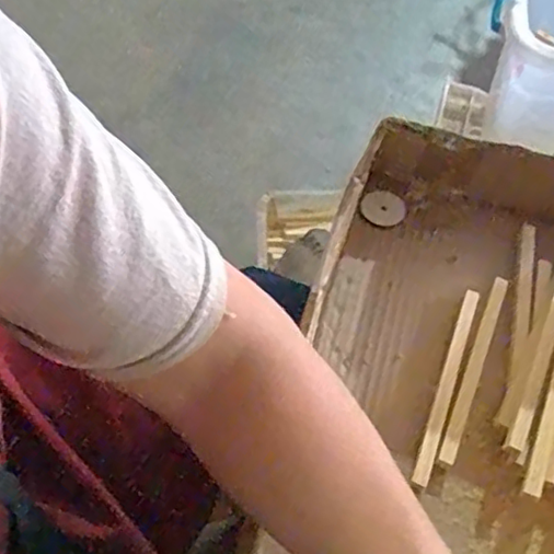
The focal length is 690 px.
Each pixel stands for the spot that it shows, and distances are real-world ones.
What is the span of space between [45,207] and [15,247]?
0.02 metres

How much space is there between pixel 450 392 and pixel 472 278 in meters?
0.11

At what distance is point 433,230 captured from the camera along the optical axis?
1.891 ft

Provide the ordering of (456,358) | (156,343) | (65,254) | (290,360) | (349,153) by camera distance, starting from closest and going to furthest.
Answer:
(65,254) < (156,343) < (290,360) < (456,358) < (349,153)

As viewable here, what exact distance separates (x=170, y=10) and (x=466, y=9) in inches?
28.81

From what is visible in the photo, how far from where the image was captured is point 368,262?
1.825 feet

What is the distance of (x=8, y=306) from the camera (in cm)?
28.8

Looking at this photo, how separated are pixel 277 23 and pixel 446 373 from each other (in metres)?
1.38

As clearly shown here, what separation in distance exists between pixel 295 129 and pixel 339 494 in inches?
49.32

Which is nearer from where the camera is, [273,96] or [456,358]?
[456,358]

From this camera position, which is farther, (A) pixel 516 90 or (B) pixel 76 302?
(A) pixel 516 90

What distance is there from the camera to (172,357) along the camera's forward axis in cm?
31.6

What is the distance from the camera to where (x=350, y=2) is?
5.580 feet

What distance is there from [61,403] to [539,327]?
1.197 ft

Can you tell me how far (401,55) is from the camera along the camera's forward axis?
63.00 inches

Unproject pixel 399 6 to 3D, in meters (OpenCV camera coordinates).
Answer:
(0.292, -0.650, 1.682)

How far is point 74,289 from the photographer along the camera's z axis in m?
0.28

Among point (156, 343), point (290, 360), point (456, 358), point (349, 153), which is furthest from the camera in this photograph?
point (349, 153)

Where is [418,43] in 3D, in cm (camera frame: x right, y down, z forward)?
(32.8, -54.0, 162.0)

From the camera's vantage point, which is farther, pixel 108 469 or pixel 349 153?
pixel 349 153

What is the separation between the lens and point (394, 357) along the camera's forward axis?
512mm

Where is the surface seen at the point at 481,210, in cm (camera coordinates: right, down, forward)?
(17.2, -5.6, 58.7)

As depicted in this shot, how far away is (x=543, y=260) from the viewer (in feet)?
1.82
